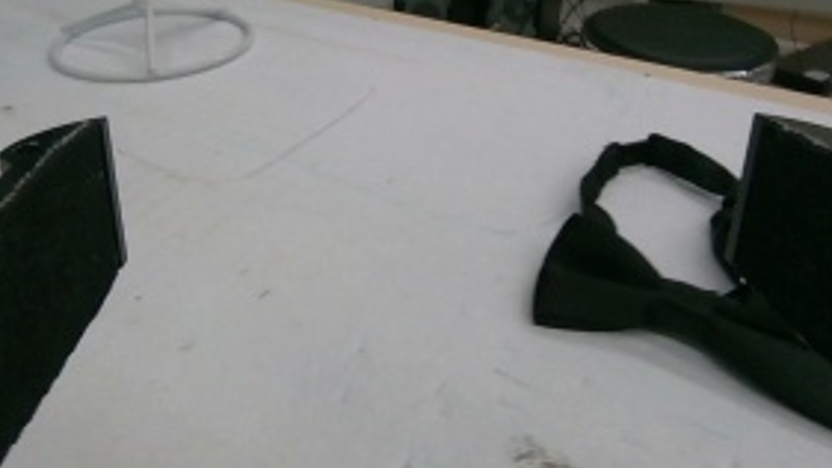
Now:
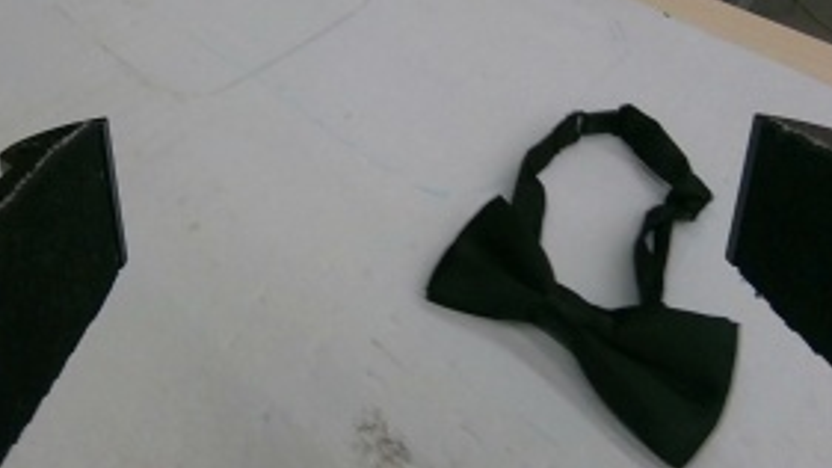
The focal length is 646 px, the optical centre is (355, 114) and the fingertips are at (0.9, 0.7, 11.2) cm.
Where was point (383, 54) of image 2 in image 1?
[405, 129]
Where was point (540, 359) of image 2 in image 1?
[671, 361]
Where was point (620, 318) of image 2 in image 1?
[741, 295]
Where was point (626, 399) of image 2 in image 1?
[779, 374]
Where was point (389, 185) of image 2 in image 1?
[454, 231]
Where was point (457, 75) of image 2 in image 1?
[482, 137]
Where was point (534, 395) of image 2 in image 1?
[681, 395]
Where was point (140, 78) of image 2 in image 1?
[165, 172]
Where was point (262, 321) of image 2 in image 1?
[368, 371]
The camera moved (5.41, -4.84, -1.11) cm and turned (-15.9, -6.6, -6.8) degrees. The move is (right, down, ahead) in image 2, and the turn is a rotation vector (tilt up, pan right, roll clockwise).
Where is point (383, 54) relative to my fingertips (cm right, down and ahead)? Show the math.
Match in image 1: (405, 129)
Lens distortion: small
Without the rotation = (405, 129) rotated by (15.9, 6.6, 6.8) degrees = (493, -44)
Parallax in x = 493 - 383 = 110 px
Pixels from centre = 493 - 355 = 138 px
Depth = (focal length * move right - pixels from centre * move ahead) / parallax = (646 * 5.41 - 138 * (-1.11)) / 110 = (3494.86 - (-153.18)) / 110 = 3648.04 / 110 = 33.2 cm
Right of the camera = (x - centre x) * depth / focal length = (383 - 355) * 33.2 / 646 = 1.4 cm
Down from the camera = (y - centre y) * depth / focal length = (54 - 114) * 33.2 / 646 = -3.1 cm
Offset = (right, down, depth) - fingertips = (1.4, -3.1, 33.2) - (0.9, 0.7, 11.2) = (0.5, -3.8, 22.0) cm
Is that point where the fingertips would close? no
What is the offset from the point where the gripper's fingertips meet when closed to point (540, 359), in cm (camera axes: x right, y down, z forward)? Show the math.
Match in image 1: (671, 361)
Lens distortion: small
Without the rotation = (671, 361) rotated by (15.9, 6.6, 6.8) degrees = (720, 218)
Parallax in x = 720 - 540 = 180 px
Pixels from centre = 720 - 355 = 365 px
Depth = (focal length * move right - pixels from centre * move ahead) / parallax = (646 * 5.41 - 365 * (-1.11)) / 180 = (3494.86 - (-405.15)) / 180 = 3900.01 / 180 = 21.7 cm
Right of the camera = (x - centre x) * depth / focal length = (540 - 355) * 21.7 / 646 = 6.2 cm
Down from the camera = (y - centre y) * depth / focal length = (359 - 114) * 21.7 / 646 = 8.2 cm
Offset = (right, down, depth) - fingertips = (6.2, 8.2, 21.7) - (0.9, 0.7, 11.2) = (5.3, 7.5, 10.5) cm
Is that point where the fingertips would close? no
